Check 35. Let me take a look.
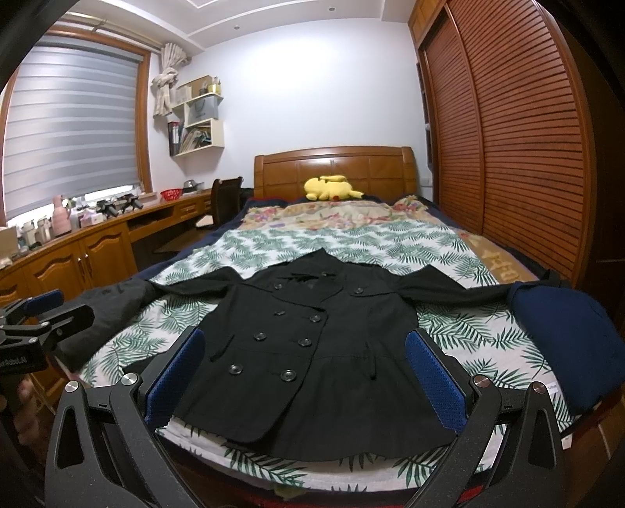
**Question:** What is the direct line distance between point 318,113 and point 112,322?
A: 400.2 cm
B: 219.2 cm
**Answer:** B: 219.2 cm

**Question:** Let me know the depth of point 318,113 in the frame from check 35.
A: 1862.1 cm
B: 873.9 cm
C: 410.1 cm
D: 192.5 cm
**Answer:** D: 192.5 cm

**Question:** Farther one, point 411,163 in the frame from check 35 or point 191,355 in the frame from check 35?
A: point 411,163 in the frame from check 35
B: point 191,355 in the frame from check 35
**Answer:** A: point 411,163 in the frame from check 35

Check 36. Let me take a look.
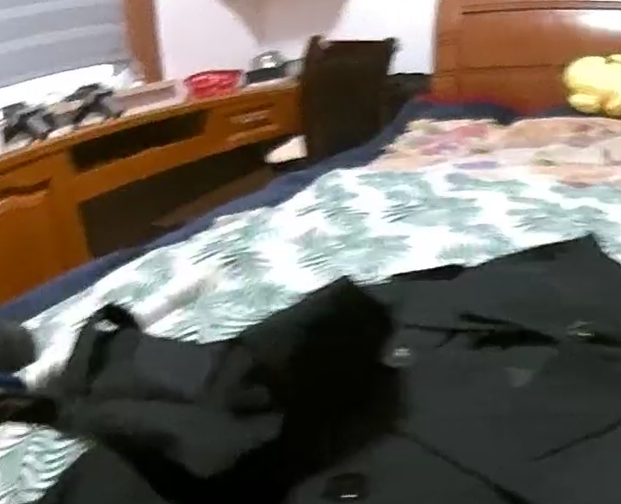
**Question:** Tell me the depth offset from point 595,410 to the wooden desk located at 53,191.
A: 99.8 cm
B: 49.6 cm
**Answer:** A: 99.8 cm

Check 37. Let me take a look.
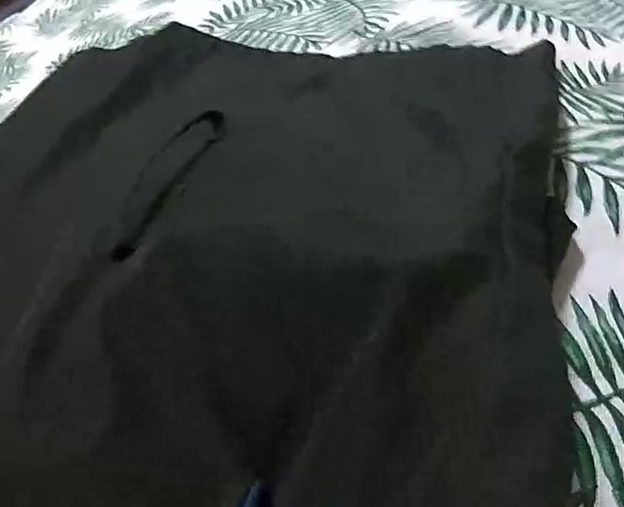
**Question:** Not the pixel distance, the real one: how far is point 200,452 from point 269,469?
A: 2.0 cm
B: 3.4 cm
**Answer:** A: 2.0 cm

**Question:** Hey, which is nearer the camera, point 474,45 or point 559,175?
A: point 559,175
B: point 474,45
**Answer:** A: point 559,175

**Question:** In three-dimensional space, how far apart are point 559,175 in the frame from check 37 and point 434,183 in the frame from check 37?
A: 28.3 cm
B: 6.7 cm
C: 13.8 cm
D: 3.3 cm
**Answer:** B: 6.7 cm

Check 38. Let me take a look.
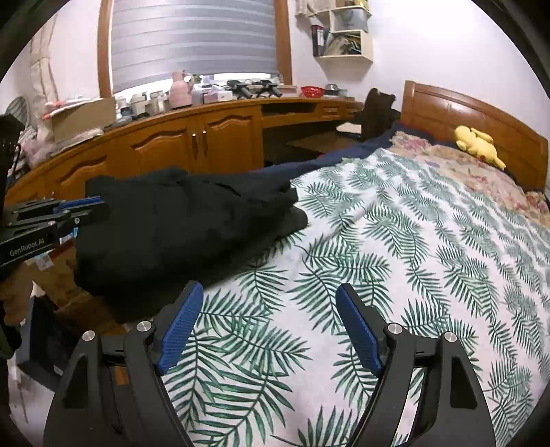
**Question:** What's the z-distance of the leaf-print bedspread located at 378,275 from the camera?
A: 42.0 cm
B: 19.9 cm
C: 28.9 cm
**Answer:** C: 28.9 cm

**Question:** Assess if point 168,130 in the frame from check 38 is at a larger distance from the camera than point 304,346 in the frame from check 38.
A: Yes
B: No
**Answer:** A: Yes

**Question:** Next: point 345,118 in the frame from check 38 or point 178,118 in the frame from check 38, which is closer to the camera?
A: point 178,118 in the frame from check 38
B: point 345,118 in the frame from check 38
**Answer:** A: point 178,118 in the frame from check 38

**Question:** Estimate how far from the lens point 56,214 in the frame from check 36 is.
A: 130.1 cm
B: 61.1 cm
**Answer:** A: 130.1 cm

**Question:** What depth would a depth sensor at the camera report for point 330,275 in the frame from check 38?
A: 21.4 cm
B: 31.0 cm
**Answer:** B: 31.0 cm

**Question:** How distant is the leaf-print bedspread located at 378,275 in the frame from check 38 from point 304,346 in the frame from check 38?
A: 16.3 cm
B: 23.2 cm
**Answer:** A: 16.3 cm

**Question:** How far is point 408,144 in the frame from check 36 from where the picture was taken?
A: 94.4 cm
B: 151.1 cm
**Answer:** B: 151.1 cm

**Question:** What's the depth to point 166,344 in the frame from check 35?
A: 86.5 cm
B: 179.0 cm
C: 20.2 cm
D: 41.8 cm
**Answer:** D: 41.8 cm

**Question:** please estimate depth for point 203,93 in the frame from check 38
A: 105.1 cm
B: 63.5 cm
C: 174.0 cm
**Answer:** A: 105.1 cm

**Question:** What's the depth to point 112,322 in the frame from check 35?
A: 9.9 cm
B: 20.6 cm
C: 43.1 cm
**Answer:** C: 43.1 cm

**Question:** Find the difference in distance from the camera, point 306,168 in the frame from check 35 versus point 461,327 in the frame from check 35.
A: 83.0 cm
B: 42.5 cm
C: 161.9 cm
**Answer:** C: 161.9 cm

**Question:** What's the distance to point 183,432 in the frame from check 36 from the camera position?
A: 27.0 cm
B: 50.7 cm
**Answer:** A: 27.0 cm

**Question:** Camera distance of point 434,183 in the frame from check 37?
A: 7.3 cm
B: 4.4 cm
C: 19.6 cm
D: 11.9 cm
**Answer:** C: 19.6 cm

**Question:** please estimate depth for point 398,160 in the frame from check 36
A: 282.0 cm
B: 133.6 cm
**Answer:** B: 133.6 cm

